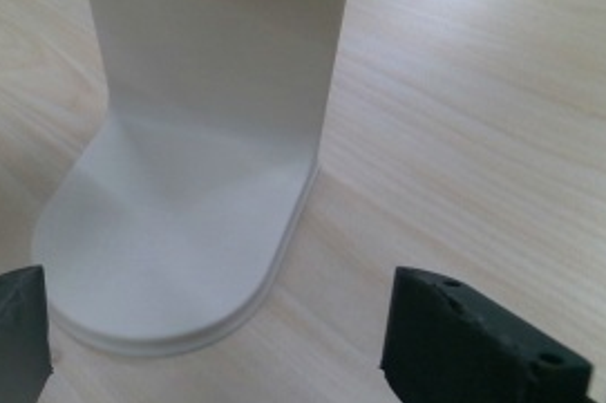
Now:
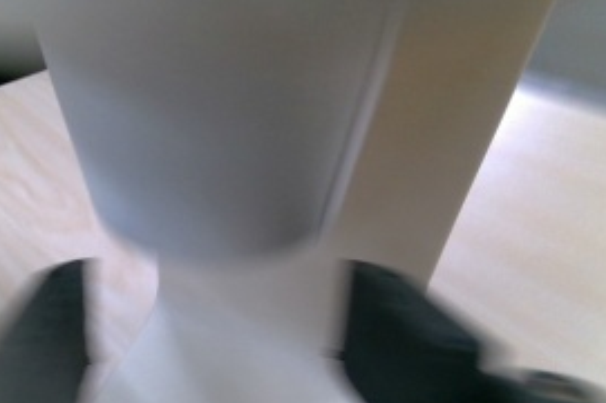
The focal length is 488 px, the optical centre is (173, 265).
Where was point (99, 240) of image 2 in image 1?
[56, 72]
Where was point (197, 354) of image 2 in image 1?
[148, 147]
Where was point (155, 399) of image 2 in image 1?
[111, 185]
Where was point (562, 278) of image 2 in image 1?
[487, 66]
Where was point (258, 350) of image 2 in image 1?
[202, 138]
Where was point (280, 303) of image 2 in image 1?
[215, 82]
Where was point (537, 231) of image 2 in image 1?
[471, 29]
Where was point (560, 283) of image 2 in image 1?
[484, 69]
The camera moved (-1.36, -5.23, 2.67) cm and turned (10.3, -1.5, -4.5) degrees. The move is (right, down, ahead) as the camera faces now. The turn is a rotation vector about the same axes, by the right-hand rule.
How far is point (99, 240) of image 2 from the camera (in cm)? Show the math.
In image 1: (56, 72)
Lens distortion: small
Corrected for the turn = (56, 72) rotated by (-10.3, 1.5, 4.5) degrees = (87, 161)
Disparity in y = 161 − 240 = -79 px
Pixels from centre = 161 − 265 = -104 px
Depth = (focal length × move down − pixels from centre × move ahead) ÷ disparity = (488 × (-5.23) − (-104) × 2.67) ÷ (-79) = (-2552.24 − (-277.68)) ÷ (-79) = -2274.56 ÷ (-79) = 28.8 cm
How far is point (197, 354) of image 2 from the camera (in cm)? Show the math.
In image 1: (148, 147)
Lens distortion: small
Corrected for the turn = (148, 147) rotated by (-10.3, 1.5, 4.5) degrees = (167, 236)
Disparity in y = 236 − 354 = -118 px
Pixels from centre = 236 − 265 = -29 px
Depth = (focal length × move down − pixels from centre × move ahead) ÷ disparity = (488 × (-5.23) − (-29) × 2.67) ÷ (-118) = (-2552.24 − (-77.43)) ÷ (-118) = -2474.81 ÷ (-118) = 21.0 cm
